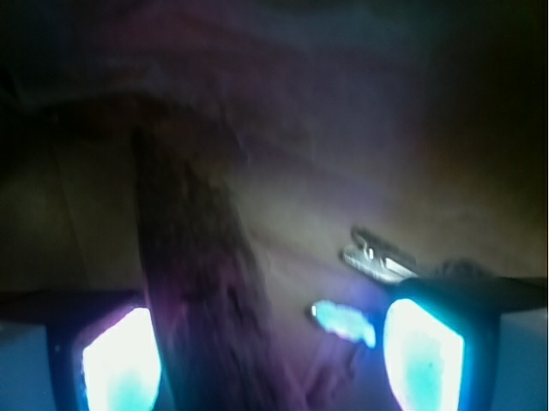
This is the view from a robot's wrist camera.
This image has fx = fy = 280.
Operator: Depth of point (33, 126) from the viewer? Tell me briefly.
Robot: Along the camera's viewing axis, point (33, 126) is 66 mm out.
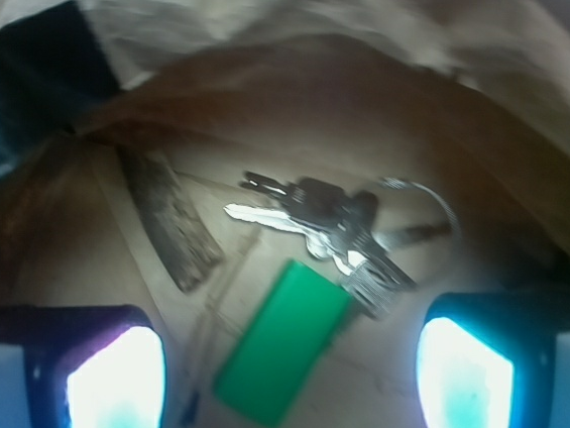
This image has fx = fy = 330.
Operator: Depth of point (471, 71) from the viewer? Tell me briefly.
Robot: Along the camera's viewing axis, point (471, 71) is 88 mm out.
